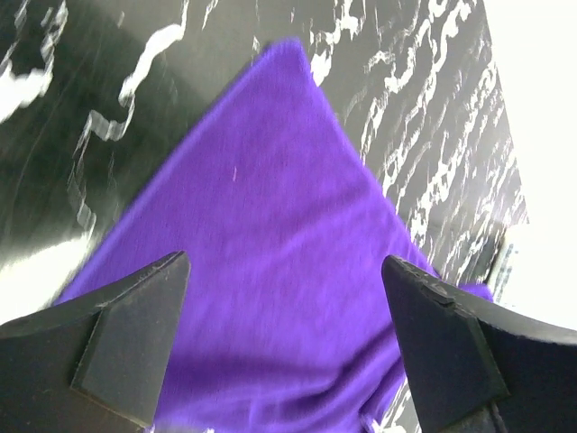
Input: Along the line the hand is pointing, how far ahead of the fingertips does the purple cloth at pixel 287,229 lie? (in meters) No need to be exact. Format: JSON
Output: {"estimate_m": 0.09}
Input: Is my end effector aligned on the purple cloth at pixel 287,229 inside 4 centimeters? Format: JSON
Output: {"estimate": false}
